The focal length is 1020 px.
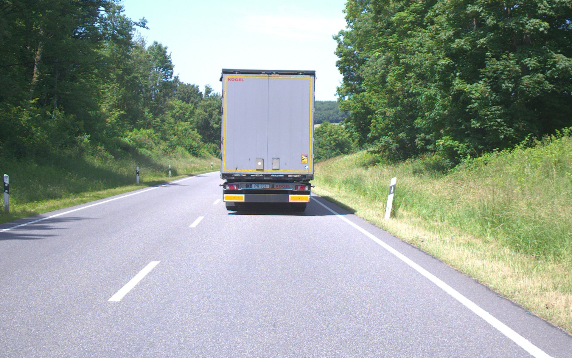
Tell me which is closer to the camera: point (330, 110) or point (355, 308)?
point (355, 308)

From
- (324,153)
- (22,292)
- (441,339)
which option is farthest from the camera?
(324,153)

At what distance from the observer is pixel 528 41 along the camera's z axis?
134 feet

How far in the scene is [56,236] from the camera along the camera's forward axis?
65.0ft

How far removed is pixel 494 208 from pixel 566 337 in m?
12.3

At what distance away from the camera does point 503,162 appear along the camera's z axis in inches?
1359

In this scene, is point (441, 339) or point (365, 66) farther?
point (365, 66)

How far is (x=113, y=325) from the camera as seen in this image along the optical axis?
371 inches

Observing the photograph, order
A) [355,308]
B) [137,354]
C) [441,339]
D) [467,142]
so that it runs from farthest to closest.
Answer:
[467,142] > [355,308] > [441,339] > [137,354]

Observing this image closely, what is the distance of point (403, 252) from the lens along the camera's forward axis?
17.1 m

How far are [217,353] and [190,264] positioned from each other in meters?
6.85

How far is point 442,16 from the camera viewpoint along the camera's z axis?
146 ft

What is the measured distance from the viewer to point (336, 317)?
393 inches

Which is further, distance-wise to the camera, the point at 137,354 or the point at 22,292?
the point at 22,292

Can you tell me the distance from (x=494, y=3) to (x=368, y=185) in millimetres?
13626

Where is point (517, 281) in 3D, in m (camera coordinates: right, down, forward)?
(2.87, 1.29, 12.56)

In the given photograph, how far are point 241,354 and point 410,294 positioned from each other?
4119 mm

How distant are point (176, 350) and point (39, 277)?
5.52 meters

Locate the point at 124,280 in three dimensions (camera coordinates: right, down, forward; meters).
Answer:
(-2.00, 1.31, 12.81)

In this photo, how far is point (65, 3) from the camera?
5053 cm

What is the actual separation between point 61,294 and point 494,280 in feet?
17.3

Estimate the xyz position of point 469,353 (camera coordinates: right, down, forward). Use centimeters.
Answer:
(149, 141, 819)

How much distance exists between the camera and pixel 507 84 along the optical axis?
3641 centimetres
